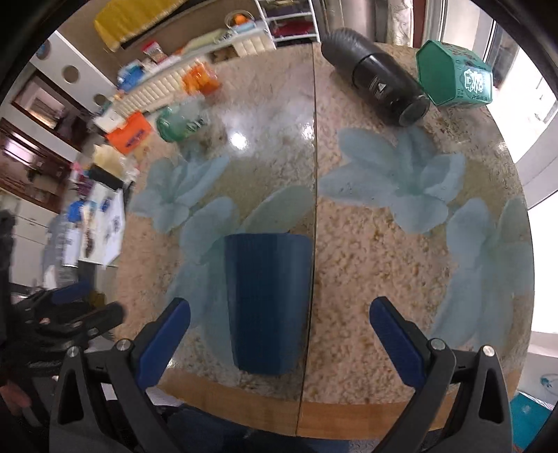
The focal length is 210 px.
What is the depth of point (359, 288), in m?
0.192
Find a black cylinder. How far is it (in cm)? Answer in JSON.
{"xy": [400, 101], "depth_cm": 17.2}
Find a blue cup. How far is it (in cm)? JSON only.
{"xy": [268, 269], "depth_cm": 15.0}
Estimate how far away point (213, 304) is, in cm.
22.6
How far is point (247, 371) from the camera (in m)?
0.150
